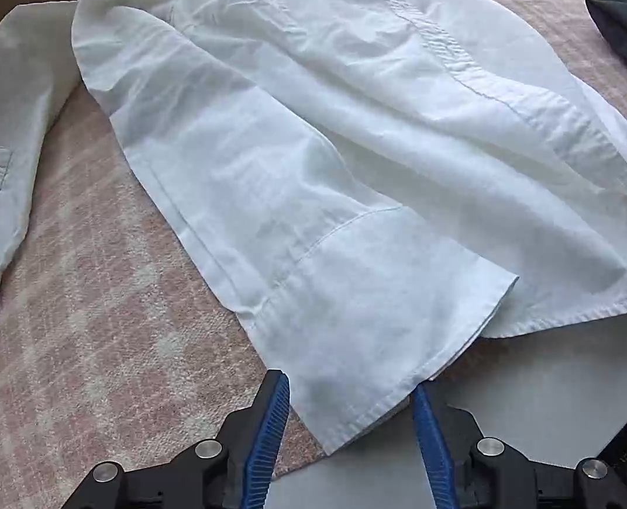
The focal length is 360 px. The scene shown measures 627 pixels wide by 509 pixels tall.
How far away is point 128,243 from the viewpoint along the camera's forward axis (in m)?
0.207

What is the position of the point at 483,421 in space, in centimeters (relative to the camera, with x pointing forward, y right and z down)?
(14.3, 7.9, 7.8)

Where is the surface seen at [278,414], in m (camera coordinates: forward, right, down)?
(0.101, -0.011, 0.048)

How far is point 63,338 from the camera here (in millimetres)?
186

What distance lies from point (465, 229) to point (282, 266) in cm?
9.3

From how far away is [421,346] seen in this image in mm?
129

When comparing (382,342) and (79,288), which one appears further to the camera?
(79,288)

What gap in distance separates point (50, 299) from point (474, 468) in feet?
0.845

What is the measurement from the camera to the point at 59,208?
0.229 metres

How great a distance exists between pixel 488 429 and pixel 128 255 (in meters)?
0.223

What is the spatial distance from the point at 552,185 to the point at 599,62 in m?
0.256

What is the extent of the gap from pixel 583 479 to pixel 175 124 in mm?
278

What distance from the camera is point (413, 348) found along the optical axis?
0.426ft

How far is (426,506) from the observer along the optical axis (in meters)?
0.131

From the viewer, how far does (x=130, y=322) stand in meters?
0.186

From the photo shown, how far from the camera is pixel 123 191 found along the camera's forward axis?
0.738 feet

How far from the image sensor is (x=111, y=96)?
0.779 ft

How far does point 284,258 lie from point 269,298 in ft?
0.065

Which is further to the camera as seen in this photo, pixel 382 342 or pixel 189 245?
pixel 189 245

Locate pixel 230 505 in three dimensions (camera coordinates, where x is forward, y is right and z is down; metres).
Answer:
(0.058, -0.018, 0.050)
